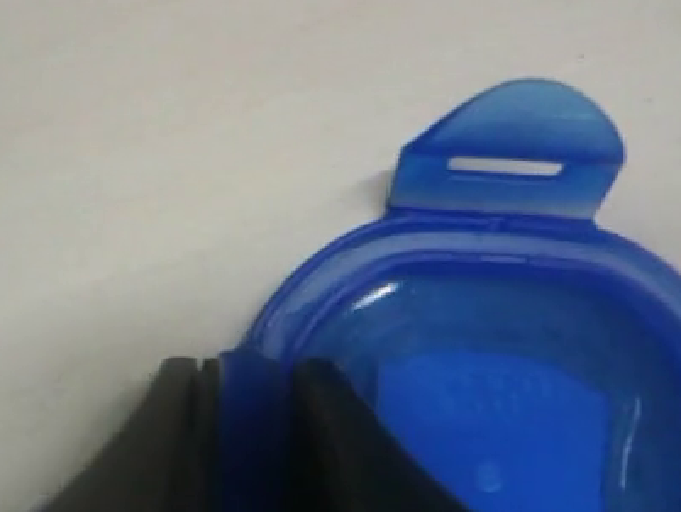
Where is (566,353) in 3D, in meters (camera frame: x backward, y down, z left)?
(-0.139, 0.016, -0.036)

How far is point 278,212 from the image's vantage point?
0.445 feet

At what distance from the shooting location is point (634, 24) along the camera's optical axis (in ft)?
0.49

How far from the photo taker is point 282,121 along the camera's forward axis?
138 mm

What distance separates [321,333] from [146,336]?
28 millimetres

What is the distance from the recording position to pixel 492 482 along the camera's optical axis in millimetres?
135

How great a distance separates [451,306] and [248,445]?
39 mm

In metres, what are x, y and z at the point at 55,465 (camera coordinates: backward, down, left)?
(-0.124, 0.032, 0.043)

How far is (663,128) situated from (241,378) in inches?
3.26

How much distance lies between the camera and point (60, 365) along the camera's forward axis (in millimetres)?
127

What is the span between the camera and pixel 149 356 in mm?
129

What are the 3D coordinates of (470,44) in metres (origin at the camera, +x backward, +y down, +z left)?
(-0.145, -0.036, -0.022)

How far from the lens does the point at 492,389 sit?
13.7cm

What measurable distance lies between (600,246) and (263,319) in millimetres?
56

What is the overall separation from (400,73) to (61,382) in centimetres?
7.5

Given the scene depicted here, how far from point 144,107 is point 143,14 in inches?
0.65

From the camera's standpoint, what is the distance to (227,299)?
132 millimetres

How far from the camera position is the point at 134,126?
0.441 ft
